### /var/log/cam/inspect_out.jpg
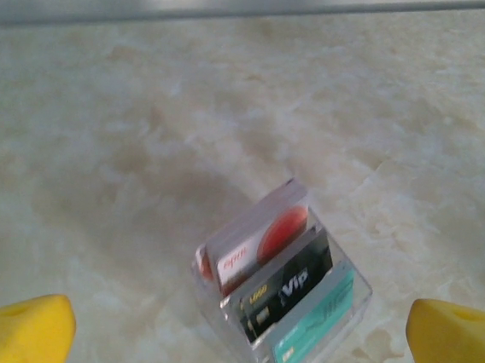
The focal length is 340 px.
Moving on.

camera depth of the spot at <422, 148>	0.402 metres
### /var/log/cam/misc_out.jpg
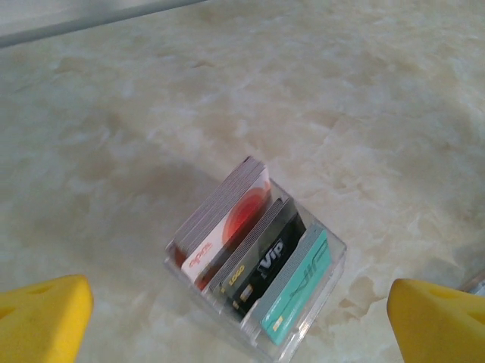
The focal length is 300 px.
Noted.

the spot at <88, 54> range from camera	0.358 metres
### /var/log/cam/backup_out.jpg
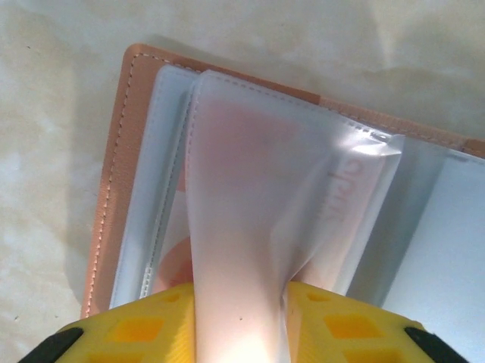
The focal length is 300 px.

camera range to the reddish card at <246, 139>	0.085 metres
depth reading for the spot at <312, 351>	0.063 metres
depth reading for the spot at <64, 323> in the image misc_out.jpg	0.081 metres
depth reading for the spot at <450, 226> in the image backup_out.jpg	0.088 metres
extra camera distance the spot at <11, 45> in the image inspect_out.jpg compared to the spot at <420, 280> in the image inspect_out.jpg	0.052 metres
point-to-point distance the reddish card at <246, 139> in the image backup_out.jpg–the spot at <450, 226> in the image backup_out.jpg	0.066 metres
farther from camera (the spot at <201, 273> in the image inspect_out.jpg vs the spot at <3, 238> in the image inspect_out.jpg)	The spot at <3, 238> in the image inspect_out.jpg
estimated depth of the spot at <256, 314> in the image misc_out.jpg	0.200 metres
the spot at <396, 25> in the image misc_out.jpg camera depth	0.448 metres
